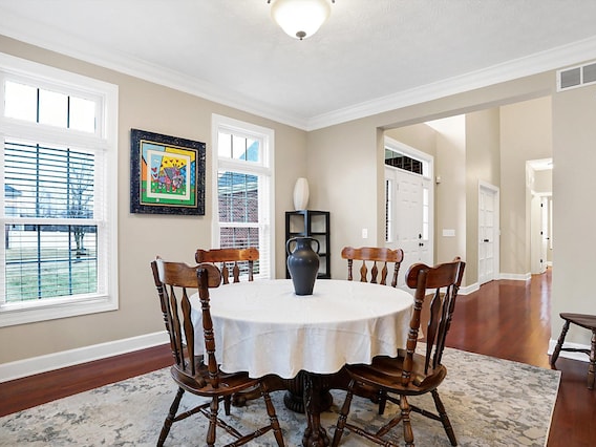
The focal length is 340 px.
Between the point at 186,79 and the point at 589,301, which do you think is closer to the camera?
the point at 589,301

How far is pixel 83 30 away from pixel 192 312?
244cm

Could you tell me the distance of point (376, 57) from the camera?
3.12 metres

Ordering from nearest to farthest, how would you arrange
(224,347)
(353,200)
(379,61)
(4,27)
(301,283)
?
(224,347)
(301,283)
(4,27)
(379,61)
(353,200)

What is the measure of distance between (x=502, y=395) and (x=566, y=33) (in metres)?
2.80

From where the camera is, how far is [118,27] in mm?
2640

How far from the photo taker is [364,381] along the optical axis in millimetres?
1582

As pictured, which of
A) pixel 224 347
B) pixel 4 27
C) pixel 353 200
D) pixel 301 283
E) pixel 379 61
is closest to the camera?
pixel 224 347

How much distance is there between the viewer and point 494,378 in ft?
8.46

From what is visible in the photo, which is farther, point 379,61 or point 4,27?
point 379,61

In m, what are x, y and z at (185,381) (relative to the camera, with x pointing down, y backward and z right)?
(0.72, -1.57, -0.51)

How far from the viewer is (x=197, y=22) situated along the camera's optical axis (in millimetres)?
2564

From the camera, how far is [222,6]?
2374mm

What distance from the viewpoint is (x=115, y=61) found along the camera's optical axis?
3.05m

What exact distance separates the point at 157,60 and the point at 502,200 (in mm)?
7766

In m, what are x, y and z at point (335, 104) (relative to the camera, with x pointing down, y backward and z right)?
(-1.49, -4.32, 0.47)

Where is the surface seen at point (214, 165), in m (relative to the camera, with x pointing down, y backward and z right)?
(-0.65, -3.83, -0.93)

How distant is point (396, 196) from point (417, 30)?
9.92ft

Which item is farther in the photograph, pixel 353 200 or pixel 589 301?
pixel 353 200

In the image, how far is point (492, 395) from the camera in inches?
91.2

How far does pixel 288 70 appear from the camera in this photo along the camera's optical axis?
339 cm

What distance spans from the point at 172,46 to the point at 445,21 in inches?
86.1

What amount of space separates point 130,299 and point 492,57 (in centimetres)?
397
